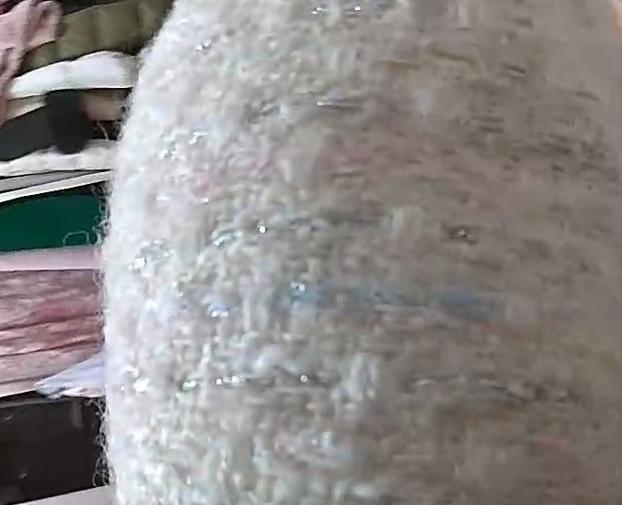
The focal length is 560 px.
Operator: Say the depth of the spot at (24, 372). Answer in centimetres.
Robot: It's 168.3 centimetres away.
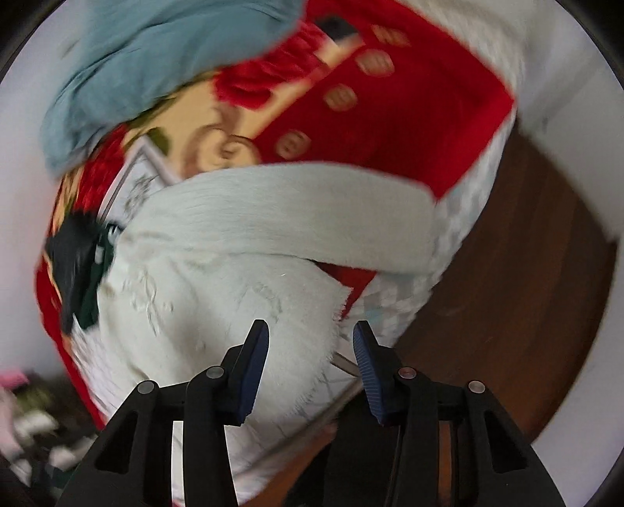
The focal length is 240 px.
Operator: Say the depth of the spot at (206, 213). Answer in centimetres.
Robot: It's 34.5 centimetres away.
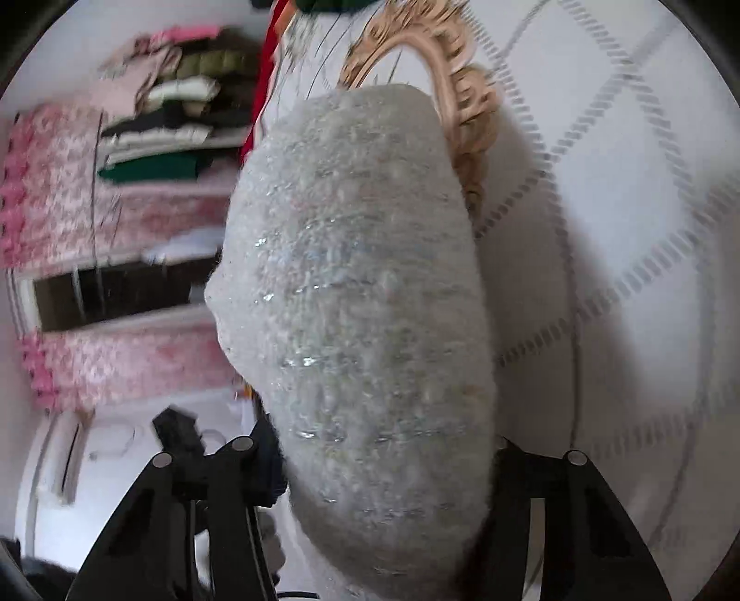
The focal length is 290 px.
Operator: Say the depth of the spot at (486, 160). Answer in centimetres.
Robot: It's 9.4 centimetres away.
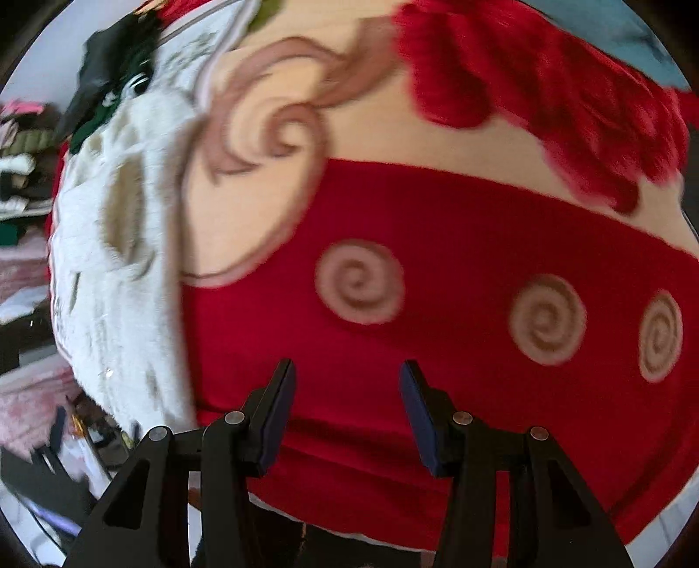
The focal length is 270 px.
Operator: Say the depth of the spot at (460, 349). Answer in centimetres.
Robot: It's 13.1 centimetres away.
